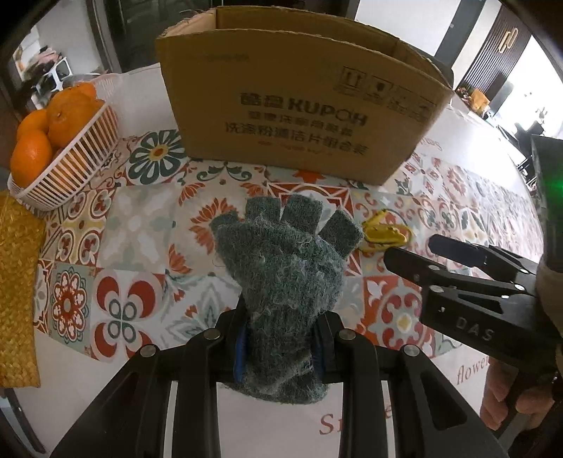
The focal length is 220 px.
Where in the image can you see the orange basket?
(70,155)

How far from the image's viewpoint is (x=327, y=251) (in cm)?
10.5

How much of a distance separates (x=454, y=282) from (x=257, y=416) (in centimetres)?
18.3

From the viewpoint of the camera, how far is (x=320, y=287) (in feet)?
0.305

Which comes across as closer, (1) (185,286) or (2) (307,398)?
(2) (307,398)

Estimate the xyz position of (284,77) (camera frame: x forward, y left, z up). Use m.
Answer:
(0.123, -0.004, 0.116)

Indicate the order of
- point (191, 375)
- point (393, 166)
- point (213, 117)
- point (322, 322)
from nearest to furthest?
point (191, 375) < point (322, 322) < point (213, 117) < point (393, 166)

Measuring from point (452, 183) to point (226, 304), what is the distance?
37.6 cm

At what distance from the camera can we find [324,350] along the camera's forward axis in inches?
2.73

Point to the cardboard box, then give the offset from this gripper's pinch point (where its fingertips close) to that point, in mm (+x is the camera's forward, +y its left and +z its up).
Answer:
[299,106], offset (17, -17, 140)

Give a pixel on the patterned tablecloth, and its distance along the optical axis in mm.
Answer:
(140, 225), 193 mm

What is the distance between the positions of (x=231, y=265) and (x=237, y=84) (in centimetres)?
13.3

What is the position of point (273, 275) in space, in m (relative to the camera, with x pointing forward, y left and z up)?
(0.090, 0.002, -0.015)

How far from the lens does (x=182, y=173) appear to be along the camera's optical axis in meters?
0.219

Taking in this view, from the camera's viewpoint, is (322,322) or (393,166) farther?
(393,166)

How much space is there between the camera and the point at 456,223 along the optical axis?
0.236 meters

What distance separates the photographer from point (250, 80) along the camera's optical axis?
0.127 metres

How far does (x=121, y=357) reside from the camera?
144 millimetres

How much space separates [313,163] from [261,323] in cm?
18.0

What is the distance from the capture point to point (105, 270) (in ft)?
0.563
